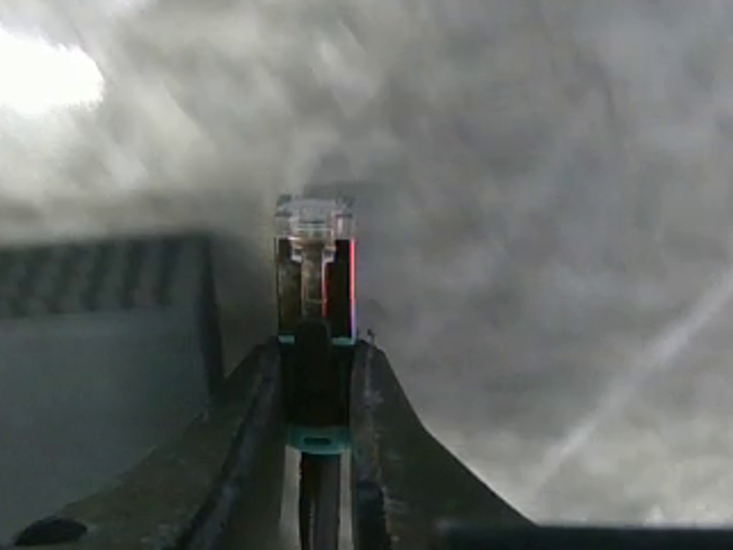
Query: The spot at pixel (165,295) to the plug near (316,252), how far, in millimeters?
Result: 24
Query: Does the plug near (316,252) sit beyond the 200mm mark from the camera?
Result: Nope.
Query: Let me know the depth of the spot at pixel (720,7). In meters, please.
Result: 0.134
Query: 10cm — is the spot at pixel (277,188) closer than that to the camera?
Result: Nope.
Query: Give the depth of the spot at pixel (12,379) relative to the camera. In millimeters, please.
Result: 125
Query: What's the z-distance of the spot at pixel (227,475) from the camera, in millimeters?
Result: 92
